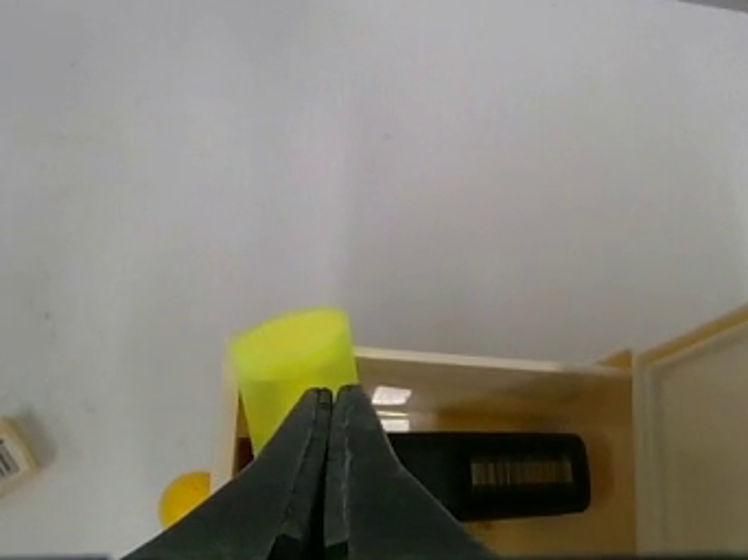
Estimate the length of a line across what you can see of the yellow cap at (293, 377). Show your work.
Real size: about 2.5 cm
Opposite edges: (238, 390), (356, 364)
Apparent size = sqrt((356 - 238)^2 + (390 - 364)^2) = 121 px
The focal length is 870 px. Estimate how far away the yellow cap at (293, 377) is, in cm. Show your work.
Depth = focal length * real size / apparent size = 870 * 2.5 / 121 = 18.0 cm
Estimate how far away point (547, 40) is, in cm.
42.6
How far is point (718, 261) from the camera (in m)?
0.409
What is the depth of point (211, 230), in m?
0.359
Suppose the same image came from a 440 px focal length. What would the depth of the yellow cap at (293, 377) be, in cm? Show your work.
Depth = focal length * real size / apparent size = 440 * 2.5 / 121 = 9.1 cm
